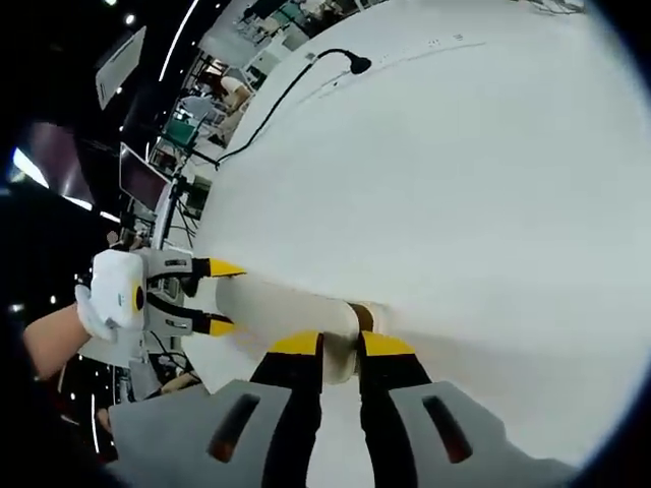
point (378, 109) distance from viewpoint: 8.6 inches
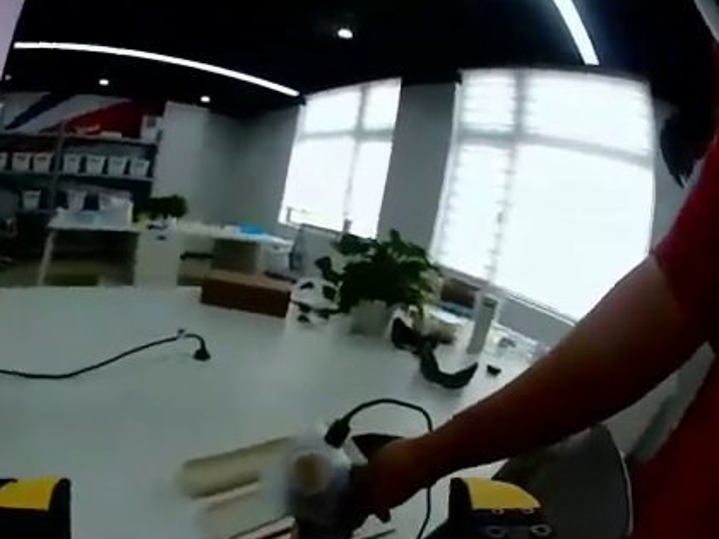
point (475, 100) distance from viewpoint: 113.6 inches
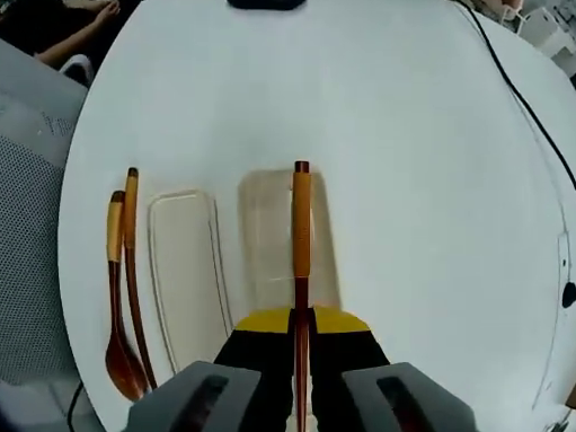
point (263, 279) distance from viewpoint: 5.8 inches
